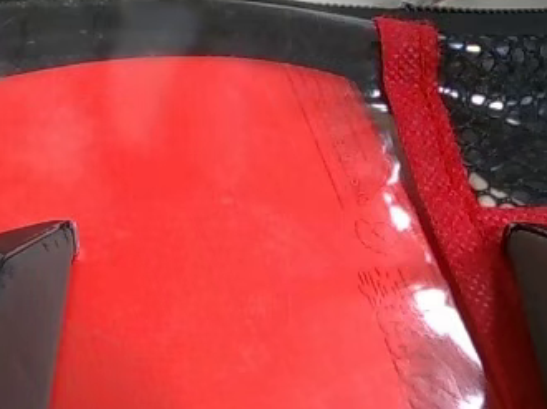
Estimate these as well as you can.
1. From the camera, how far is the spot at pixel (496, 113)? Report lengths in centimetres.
The spot at pixel (496, 113) sits about 12.6 cm away.
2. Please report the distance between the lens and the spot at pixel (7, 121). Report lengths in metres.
About 0.121 m.
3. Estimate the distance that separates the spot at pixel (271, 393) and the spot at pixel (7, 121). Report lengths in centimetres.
roughly 7.0 cm
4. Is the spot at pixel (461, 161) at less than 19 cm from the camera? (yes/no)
yes
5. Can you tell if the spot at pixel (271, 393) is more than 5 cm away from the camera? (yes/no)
yes
